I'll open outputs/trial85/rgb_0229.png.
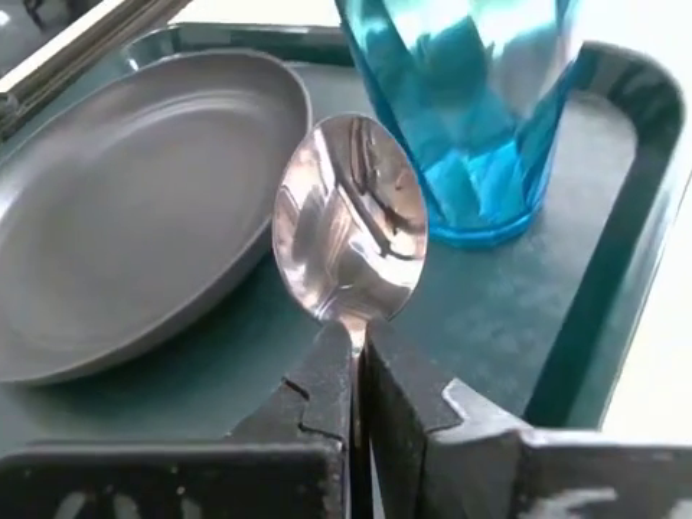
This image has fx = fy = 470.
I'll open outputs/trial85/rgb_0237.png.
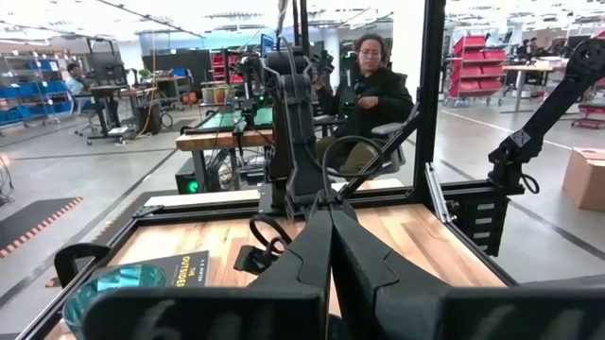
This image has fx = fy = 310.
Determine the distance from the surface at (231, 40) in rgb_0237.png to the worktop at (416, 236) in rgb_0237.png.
It comes to 4941mm.
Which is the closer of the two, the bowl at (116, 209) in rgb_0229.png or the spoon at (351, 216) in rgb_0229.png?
the spoon
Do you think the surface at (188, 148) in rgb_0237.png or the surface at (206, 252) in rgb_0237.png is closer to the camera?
The surface at (206, 252) in rgb_0237.png is closer to the camera.
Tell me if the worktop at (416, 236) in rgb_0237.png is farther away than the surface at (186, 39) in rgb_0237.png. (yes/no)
no
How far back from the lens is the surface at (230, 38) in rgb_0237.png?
Roughly 4810mm.
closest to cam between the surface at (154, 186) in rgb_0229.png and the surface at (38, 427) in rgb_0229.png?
The surface at (38, 427) in rgb_0229.png is nearer.
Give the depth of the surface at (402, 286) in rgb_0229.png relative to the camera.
I'd estimate 116mm.
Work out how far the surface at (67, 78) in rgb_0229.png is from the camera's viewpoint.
About 453mm from the camera.
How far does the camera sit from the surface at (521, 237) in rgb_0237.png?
I'd say 2038mm.
